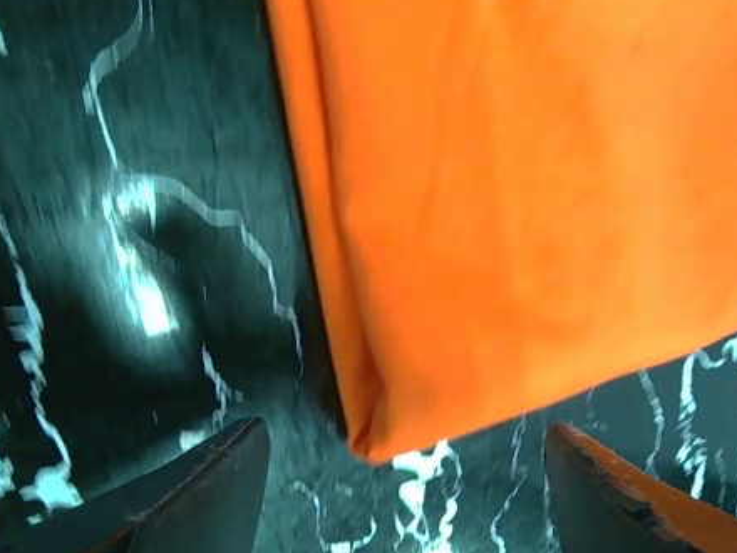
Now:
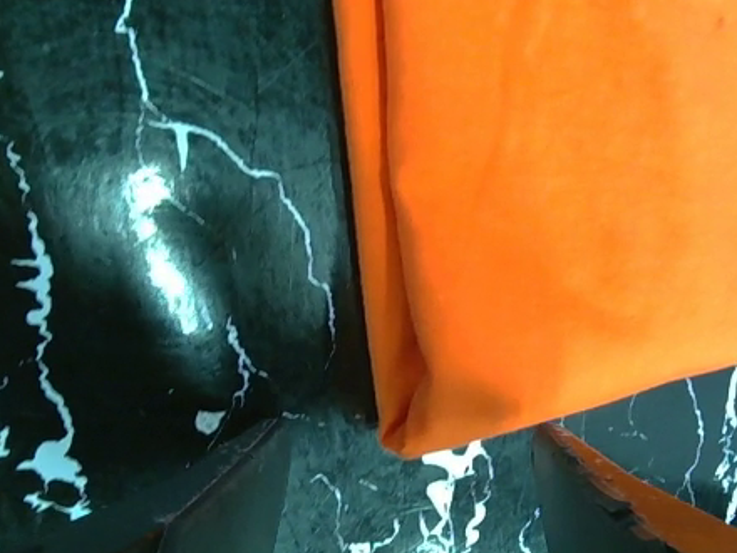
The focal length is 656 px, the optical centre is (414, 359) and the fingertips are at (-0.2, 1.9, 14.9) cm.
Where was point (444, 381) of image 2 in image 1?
[402, 391]
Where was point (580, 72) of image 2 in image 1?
[507, 104]
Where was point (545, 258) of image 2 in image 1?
[487, 274]
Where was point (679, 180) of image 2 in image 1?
[609, 192]
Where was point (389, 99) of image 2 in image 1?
[333, 142]
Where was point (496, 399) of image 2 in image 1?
[453, 404]
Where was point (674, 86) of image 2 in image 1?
[597, 108]
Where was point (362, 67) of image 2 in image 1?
[307, 116]
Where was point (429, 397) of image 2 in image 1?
[390, 408]
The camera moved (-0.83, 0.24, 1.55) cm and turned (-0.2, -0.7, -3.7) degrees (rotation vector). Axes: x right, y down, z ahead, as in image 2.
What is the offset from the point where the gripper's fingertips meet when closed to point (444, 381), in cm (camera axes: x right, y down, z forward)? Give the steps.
Match in image 1: (402, 391)
Lens distortion: small
Corrected for the turn = (402, 391) rotated by (0.2, 0.7, 3.7) degrees = (408, 388)
Shift in x = 408 - 444 = -36 px
Pixels from centre = 408 - 414 = -6 px
Depth = (focal length · move right - pixels from centre · move ahead) / shift = (656 · (-0.83) - (-6) · 1.55) / (-36) = (-544.48 - (-9.3)) / (-36) = -535.18 / (-36) = 14.9 cm
Right of the camera = (x - centre x) · depth / focal length = (444 - 414) · 14.9 / 656 = 0.7 cm
Down from the camera = (y - centre y) · depth / focal length = (381 - 359) · 14.9 / 656 = 0.5 cm
From the fingertips = (right, down, depth) - fingertips = (0.7, 0.5, 14.9) - (-0.2, 1.9, 14.9) = (0.9, -1.4, 0.0) cm
Between the fingers? maybe
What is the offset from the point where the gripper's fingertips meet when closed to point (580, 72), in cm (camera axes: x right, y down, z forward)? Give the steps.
Match in image 1: (507, 104)
Lens distortion: small
Corrected for the turn = (507, 104) rotated by (0.2, 0.7, 3.7) degrees = (532, 108)
Shift in x = 532 - 580 = -48 px
Pixels from centre = 532 - 414 = 118 px
Depth = (focal length · move right - pixels from centre · move ahead) / shift = (656 · (-0.83) - 118 · 1.55) / (-48) = (-544.48 - 182.9) / (-48) = -727.38 / (-48) = 15.2 cm
Right of the camera = (x - centre x) · depth / focal length = (580 - 414) · 15.2 / 656 = 3.8 cm
Down from the camera = (y - centre y) · depth / focal length = (72 - 359) · 15.2 / 656 = -6.6 cm
From the fingertips = (right, down, depth) - fingertips = (3.8, -6.6, 15.2) - (-0.2, 1.9, 14.9) = (4.0, -8.5, 0.3) cm
Between the fingers? no
